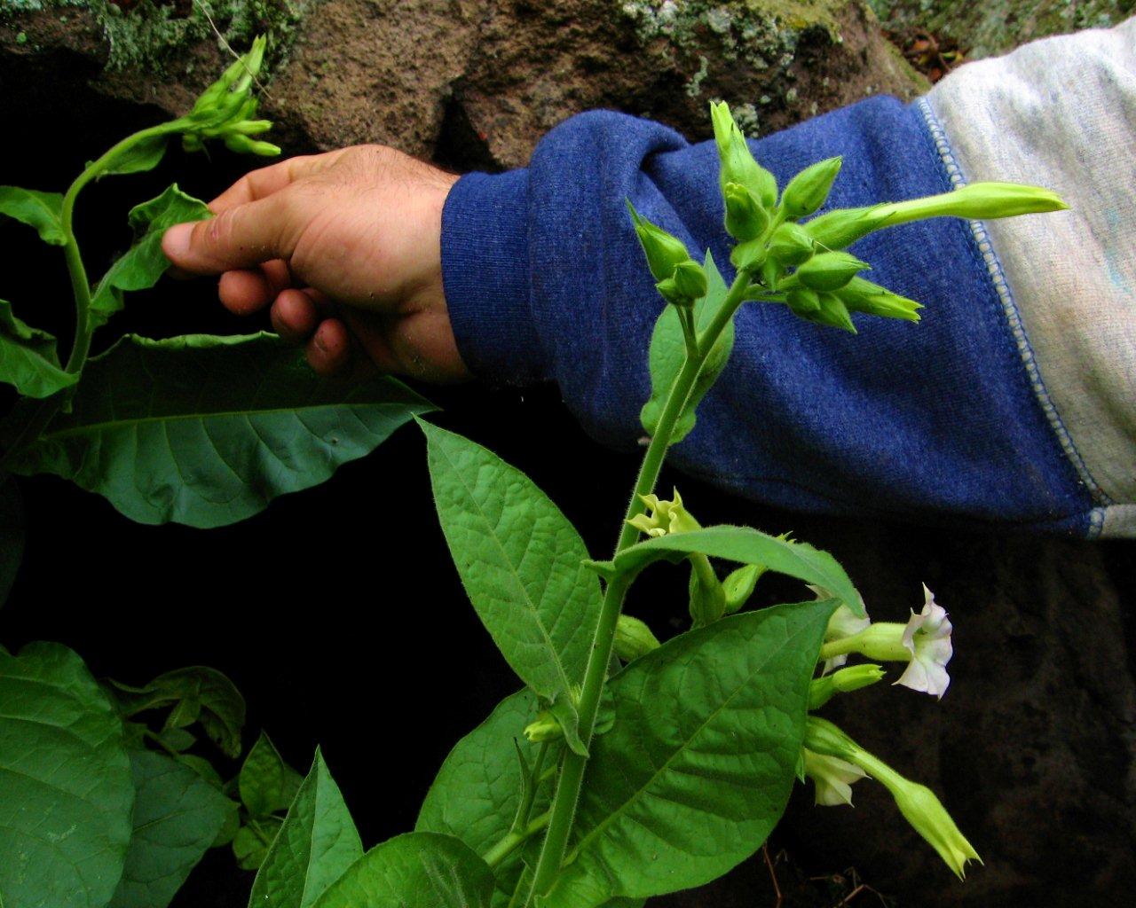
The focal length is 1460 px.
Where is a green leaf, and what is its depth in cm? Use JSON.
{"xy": [213, 426], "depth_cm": 63.0}
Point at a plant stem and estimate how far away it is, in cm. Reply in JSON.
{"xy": [613, 600], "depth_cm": 42.6}
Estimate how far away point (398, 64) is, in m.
0.685
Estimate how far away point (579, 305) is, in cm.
62.0
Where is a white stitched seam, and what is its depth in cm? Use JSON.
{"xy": [1018, 326], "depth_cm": 57.3}
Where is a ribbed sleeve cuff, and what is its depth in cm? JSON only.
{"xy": [492, 277], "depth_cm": 64.0}
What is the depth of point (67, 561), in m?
0.704
